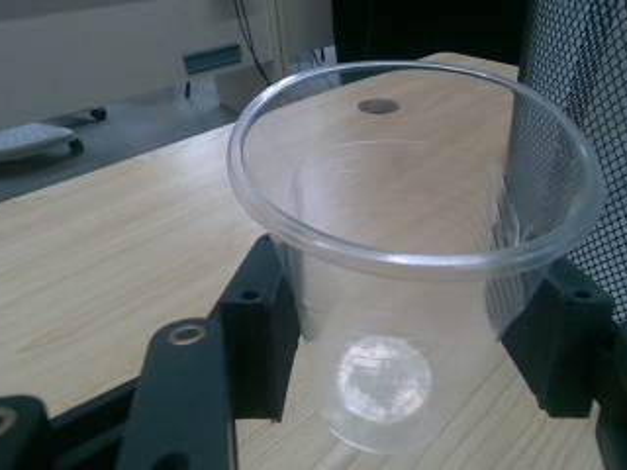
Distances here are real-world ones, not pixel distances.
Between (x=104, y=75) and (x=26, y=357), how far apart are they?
4.179 ft

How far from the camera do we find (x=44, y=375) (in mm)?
232

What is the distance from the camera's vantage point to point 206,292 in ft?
0.884

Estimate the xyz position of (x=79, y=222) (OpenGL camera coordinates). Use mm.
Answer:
(-177, 10, -340)

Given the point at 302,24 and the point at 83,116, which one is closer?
the point at 302,24

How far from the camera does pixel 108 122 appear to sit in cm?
201.1

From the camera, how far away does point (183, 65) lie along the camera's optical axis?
1419mm

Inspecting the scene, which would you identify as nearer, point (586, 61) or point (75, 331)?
point (586, 61)

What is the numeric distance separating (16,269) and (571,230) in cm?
33.9

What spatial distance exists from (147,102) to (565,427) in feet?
7.634

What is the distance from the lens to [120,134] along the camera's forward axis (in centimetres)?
190.5

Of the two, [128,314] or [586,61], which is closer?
[586,61]

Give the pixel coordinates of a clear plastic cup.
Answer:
(408, 243)

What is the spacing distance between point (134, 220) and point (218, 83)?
1865 millimetres

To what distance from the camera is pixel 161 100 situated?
7.195 ft

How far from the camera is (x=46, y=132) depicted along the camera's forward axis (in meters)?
1.707

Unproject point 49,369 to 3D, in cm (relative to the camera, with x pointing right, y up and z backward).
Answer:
(-13.7, -7.0, -23.5)

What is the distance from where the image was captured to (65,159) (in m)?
1.744
